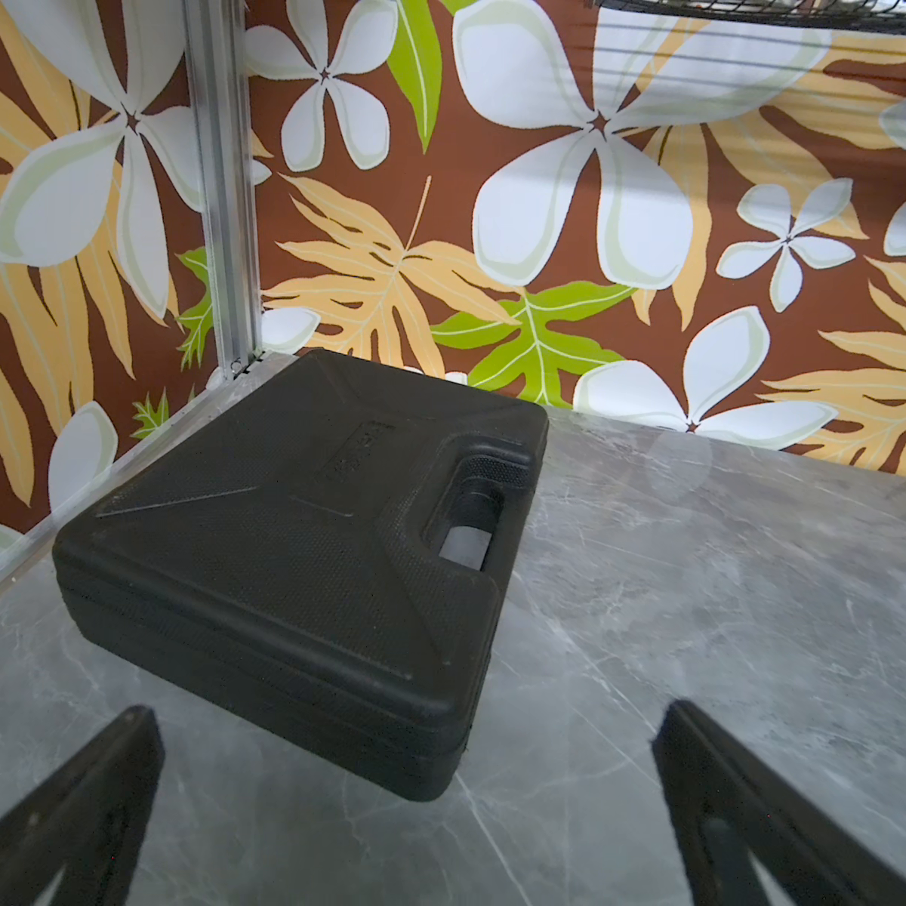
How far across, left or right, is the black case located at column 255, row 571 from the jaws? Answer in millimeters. 61 mm to the left
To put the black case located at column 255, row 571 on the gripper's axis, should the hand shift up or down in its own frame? down
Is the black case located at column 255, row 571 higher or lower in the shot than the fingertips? higher
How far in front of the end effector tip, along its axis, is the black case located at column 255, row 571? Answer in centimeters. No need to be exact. 10 cm
